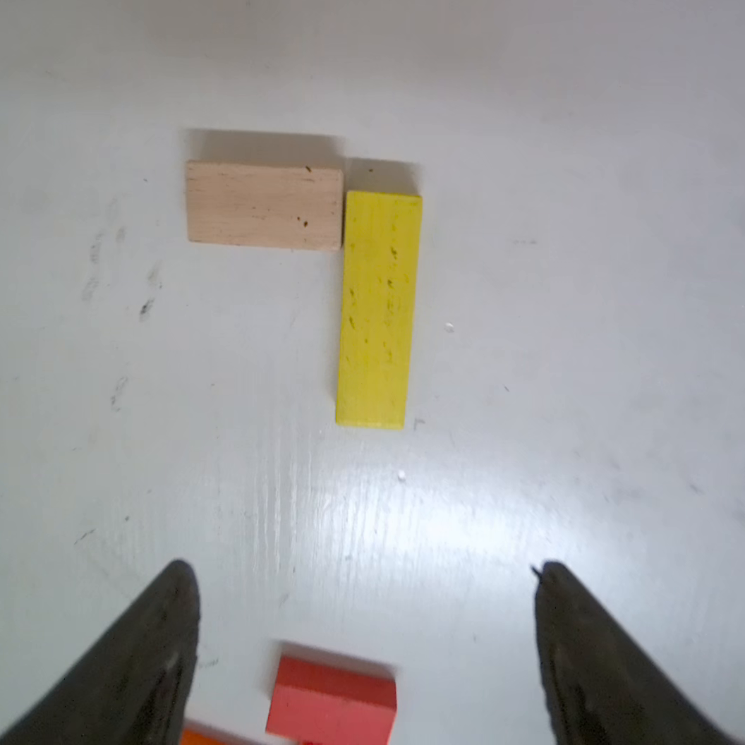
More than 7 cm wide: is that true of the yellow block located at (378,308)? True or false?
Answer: false
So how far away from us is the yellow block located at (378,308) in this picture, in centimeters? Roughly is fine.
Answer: roughly 19 cm
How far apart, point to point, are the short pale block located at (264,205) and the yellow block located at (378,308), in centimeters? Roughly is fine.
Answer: roughly 6 cm
